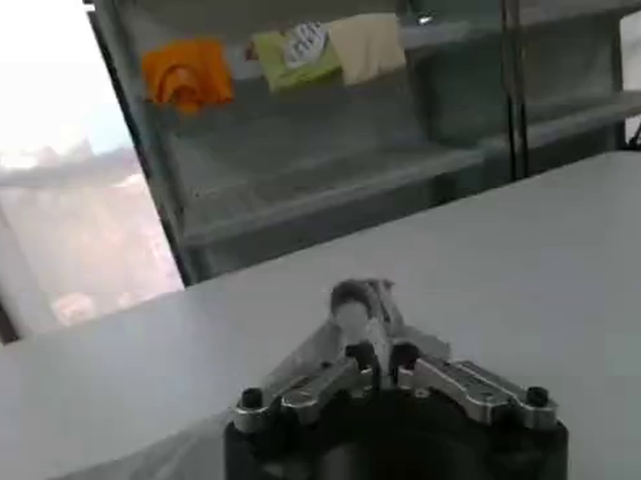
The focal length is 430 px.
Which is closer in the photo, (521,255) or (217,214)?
(521,255)

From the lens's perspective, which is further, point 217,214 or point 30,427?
point 217,214

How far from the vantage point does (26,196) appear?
1.528 metres

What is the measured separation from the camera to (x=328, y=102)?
149.2cm

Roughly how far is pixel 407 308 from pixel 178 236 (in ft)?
2.380

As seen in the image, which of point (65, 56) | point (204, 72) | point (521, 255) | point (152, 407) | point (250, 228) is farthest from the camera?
point (65, 56)

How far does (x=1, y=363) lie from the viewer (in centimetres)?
49.3

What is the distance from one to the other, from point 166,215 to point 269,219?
0.259 meters

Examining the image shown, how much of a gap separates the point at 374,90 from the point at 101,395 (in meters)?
1.371

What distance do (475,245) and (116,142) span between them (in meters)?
1.401

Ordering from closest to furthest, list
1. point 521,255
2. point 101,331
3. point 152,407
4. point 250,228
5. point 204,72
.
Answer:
point 152,407 < point 521,255 < point 101,331 < point 204,72 < point 250,228

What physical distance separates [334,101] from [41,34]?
0.936 m

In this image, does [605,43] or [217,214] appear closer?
[217,214]

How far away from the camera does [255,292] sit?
519 millimetres

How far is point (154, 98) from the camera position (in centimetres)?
101.0

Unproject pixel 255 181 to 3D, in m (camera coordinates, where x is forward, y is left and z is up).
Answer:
(1.488, 0.218, 0.197)

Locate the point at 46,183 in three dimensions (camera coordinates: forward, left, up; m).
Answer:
(1.530, 0.924, 0.192)

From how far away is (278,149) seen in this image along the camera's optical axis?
1485mm

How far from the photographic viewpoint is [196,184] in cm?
144.1

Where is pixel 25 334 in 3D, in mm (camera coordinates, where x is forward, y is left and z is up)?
(1636, 1065, -344)

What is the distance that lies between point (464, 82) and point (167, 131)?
0.970 meters

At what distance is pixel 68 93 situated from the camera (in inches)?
57.89

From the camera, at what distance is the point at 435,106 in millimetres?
1518
